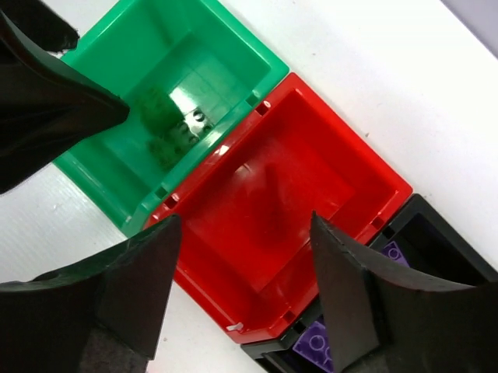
1. Straight-line distance from the fingertips of the gripper to the black bin seen at column 436, row 233: greater than 9.3 cm? Yes or no?
yes
2. Is the purple lego seen at column 317, row 347 within 40 cm of the gripper fingertips along a straight line? Yes or no?
yes
3. To drag the purple lego seen at column 317, row 347 across to the green bin seen at column 257, row 58, does it go up or down in the image?
up
4. Looking at this image, would you say the red bin seen at column 342, row 148 sits to the right of the gripper? Yes or no?
yes
5. Does the green bin seen at column 257, row 58 appear to the left or to the right of the red bin seen at column 342, row 148 in the frame?
left
6. Hey, in this wrist-cam shot, is the red bin seen at column 342, row 148 down or up from the purple lego seen at column 317, row 347?
up
7. Along the gripper's pointing axis, does a displacement of 7 cm leave the fingertips short of the plane level with the green bin seen at column 257, row 58? Yes or no?
yes
